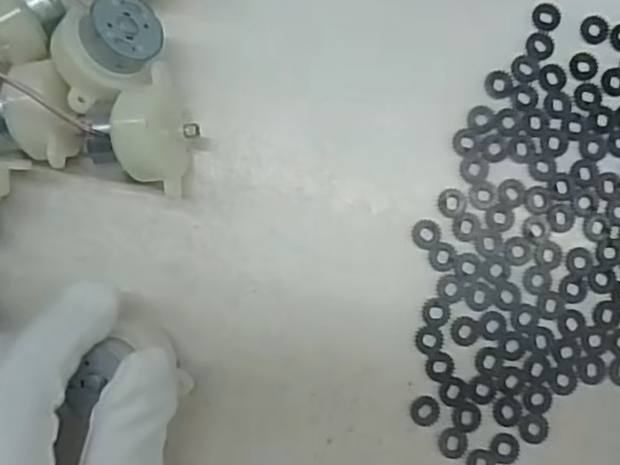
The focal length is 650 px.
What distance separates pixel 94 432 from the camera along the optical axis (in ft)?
0.642

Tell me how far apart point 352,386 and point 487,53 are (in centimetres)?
13.3

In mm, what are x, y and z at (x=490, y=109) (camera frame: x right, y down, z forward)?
(67, -46, 240)

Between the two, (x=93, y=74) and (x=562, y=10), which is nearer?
(x=93, y=74)

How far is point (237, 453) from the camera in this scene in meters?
0.233

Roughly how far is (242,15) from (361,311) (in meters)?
0.118

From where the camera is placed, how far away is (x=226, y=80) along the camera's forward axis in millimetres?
242

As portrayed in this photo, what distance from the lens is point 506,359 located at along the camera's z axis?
0.769 feet

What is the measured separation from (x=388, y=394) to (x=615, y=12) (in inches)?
6.55

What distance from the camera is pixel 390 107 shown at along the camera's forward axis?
0.241 m

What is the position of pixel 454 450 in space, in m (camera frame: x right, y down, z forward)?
(0.052, 0.078, 0.231)

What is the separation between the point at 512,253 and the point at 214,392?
11.9cm

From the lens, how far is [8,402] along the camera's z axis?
0.186m

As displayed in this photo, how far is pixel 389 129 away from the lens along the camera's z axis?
0.790 feet

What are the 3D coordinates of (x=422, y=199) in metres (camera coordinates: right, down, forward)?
(0.041, -0.012, 0.238)

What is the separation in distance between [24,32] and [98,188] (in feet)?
0.186

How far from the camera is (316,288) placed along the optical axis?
23.8cm

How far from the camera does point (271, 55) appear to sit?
0.796ft

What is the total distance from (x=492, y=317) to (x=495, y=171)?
5.4 cm
